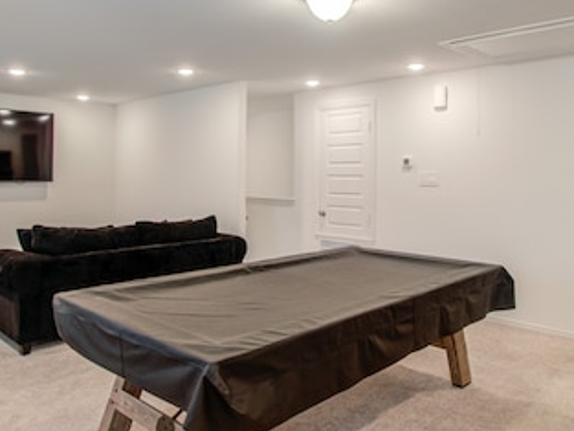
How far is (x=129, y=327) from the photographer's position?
1944mm

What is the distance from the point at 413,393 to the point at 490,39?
2468 mm

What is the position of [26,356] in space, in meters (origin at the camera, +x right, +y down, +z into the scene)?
(-1.86, 0.99, 3.87)

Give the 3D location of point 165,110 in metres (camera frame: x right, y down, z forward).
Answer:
(-1.57, -1.38, 6.70)

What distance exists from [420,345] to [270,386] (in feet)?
3.28

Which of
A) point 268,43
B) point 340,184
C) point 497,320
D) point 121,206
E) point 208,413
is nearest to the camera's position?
point 208,413

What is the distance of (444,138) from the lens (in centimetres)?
490

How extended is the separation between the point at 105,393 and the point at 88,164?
496cm

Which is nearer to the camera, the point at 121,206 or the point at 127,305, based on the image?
the point at 127,305

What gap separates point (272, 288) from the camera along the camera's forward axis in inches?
109

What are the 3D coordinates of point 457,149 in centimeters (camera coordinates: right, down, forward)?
(161, -64, 483)

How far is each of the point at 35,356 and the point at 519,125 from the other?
4251 mm

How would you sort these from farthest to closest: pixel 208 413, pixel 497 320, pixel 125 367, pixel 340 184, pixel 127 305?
1. pixel 340 184
2. pixel 497 320
3. pixel 127 305
4. pixel 125 367
5. pixel 208 413

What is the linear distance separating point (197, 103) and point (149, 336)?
471cm

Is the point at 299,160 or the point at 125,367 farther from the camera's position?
the point at 299,160

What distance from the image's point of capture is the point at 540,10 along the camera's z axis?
3.00m

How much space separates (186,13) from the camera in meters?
3.15

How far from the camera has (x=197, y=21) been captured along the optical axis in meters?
3.31

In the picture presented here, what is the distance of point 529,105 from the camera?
4349 millimetres

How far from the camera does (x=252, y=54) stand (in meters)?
4.23

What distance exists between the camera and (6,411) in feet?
9.92

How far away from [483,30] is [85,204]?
598 cm
